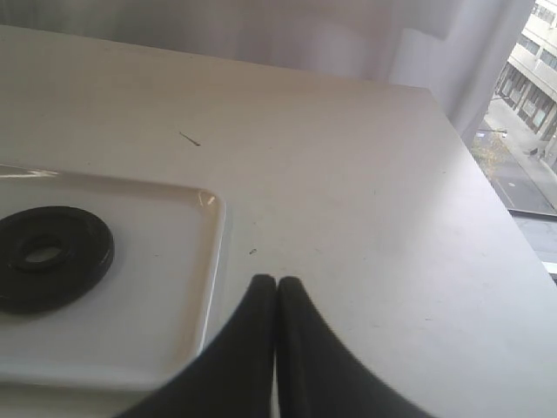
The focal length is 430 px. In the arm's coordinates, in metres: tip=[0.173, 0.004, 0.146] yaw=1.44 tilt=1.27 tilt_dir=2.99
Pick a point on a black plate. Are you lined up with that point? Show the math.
Black plate: at (48, 254)
Where the gripper would land, going straight down: below the picture
Error right in the picture ≈ -0.155 m
Error up in the picture ≈ 0.151 m
Picture right, in the arm's axes = (cos(yaw), sin(yaw)) = (cos(1.44), sin(1.44)) = (0.130, 0.991)
Picture up, in the arm's axes = (-sin(yaw), cos(yaw)) = (-0.991, 0.130)
Move = error right × picture right + error up × picture up = -0.155 × (0.130, 0.991) + 0.151 × (-0.991, 0.130) = (-0.170, -0.134) m
Goal = tip + move = (0.173, 0.004) + (-0.170, -0.134) = (0.003, -0.130) m
Length of the move = √((-0.170)² + (-0.134)²) = 0.216 m
Lined up (within 0.02 m)? 0.216 ≥ 0.02, so no
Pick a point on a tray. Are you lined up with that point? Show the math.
Tray: at (166, 288)
Where the gripper would land, going straight down: below the picture
Error right in the picture ≈ -0.066 m
Error up in the picture ≈ 0.137 m
Picture right, in the arm's axes = (cos(yaw), sin(yaw)) = (cos(1.44), sin(1.44)) = (0.130, 0.991)
Picture up, in the arm's axes = (-sin(yaw), cos(yaw)) = (-0.991, 0.130)
Move = error right × picture right + error up × picture up = -0.066 × (0.130, 0.991) + 0.137 × (-0.991, 0.130) = (-0.144, -0.048) m
Goal = tip + move = (0.173, 0.004) + (-0.144, -0.048) = (0.029, -0.044) m
Length of the move = √((-0.144)² + (-0.048)²) = 0.152 m
Lined up (within 0.02 m)? 0.152 ≥ 0.02, so no
